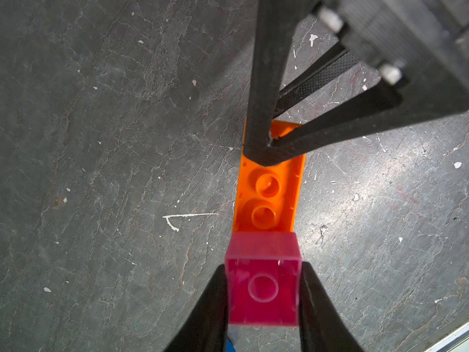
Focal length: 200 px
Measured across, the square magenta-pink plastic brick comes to 3.0 centimeters.
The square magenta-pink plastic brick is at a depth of 8.3 centimeters.
